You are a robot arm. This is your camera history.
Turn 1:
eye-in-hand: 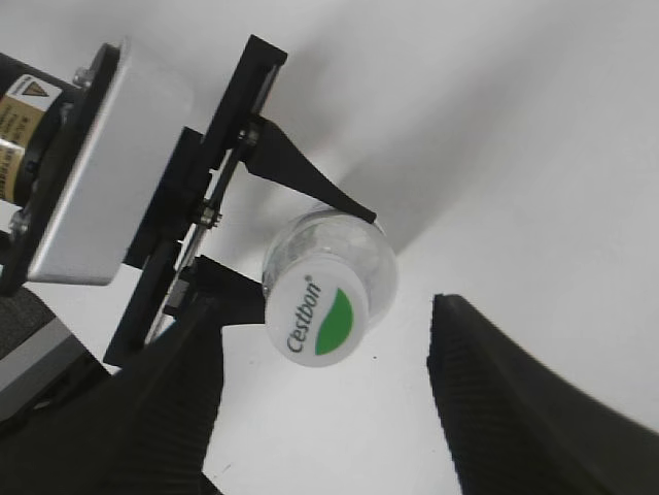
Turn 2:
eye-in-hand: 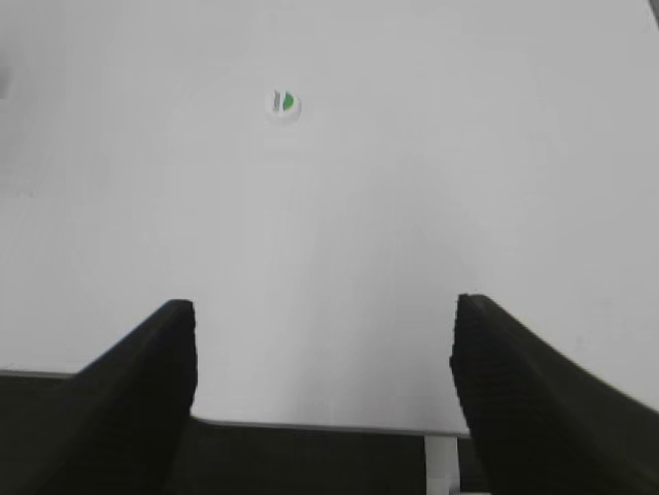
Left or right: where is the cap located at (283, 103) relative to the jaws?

Left.

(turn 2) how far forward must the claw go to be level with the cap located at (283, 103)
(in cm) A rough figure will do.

33cm.

